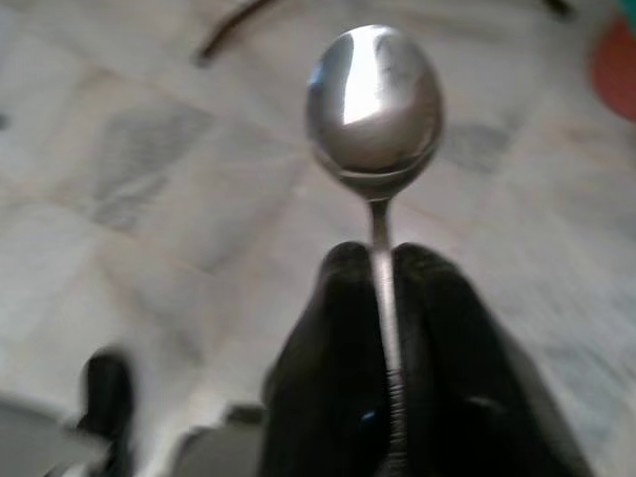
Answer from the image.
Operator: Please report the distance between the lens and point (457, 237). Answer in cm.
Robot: 65.1
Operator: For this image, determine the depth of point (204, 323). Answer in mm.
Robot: 649
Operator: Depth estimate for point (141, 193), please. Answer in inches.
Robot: 28.1
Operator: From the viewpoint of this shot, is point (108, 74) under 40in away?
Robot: Yep
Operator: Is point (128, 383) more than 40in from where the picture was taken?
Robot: Nope
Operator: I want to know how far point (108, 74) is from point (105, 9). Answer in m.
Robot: 0.145
